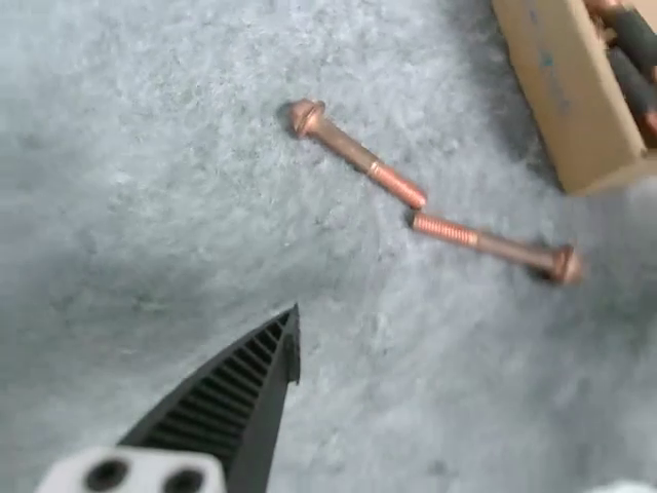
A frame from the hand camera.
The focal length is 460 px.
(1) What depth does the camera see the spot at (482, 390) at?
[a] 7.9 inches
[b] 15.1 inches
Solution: a
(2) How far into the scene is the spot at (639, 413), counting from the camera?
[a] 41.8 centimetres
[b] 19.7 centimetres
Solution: b
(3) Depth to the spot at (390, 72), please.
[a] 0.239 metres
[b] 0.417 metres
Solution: a
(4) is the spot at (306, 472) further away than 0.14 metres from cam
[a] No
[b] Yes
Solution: b
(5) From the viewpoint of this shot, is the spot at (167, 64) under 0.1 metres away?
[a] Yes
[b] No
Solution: b
